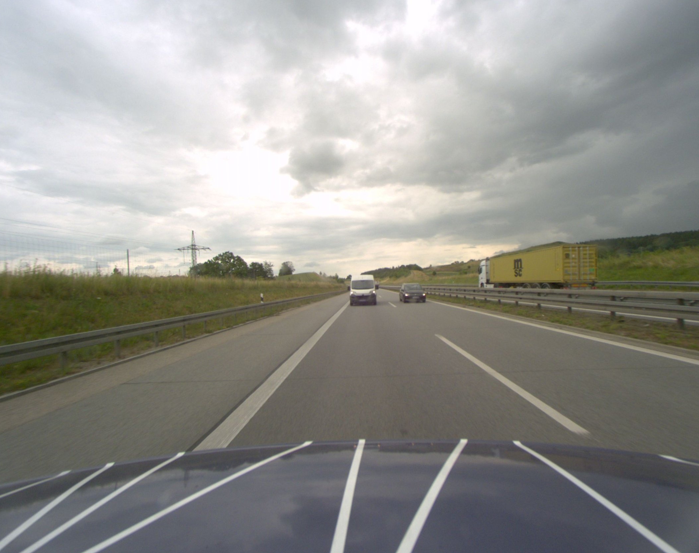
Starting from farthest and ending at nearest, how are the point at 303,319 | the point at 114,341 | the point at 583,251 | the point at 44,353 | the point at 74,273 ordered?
the point at 583,251 → the point at 303,319 → the point at 74,273 → the point at 114,341 → the point at 44,353

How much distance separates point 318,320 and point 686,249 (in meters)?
31.7

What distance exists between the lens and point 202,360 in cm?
727

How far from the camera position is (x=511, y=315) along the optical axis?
13.6 meters

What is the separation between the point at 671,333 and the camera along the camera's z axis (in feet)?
23.7

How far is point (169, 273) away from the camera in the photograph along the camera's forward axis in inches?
677

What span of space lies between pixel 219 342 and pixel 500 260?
30.0 m

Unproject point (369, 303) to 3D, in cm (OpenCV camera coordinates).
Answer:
(179, 240, 2606)

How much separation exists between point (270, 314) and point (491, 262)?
24.9 m

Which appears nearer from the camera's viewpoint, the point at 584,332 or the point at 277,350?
the point at 277,350

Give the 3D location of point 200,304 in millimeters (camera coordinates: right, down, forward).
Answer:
(-7327, 1395, 15178)

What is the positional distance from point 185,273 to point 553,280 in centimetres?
2499

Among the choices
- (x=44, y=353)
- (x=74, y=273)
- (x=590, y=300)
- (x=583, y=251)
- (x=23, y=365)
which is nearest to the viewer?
(x=23, y=365)

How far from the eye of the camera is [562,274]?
20583 millimetres

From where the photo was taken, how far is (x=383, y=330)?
35.5 feet

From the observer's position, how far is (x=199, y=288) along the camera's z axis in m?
17.6

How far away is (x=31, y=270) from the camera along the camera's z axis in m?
9.62

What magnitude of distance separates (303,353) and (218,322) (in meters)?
7.79

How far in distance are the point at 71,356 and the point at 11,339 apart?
6.47ft

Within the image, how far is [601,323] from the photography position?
918 centimetres

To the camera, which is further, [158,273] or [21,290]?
[158,273]

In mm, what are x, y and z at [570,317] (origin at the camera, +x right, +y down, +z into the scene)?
(8235, 1543, 10754)

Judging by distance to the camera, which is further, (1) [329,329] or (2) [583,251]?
(2) [583,251]
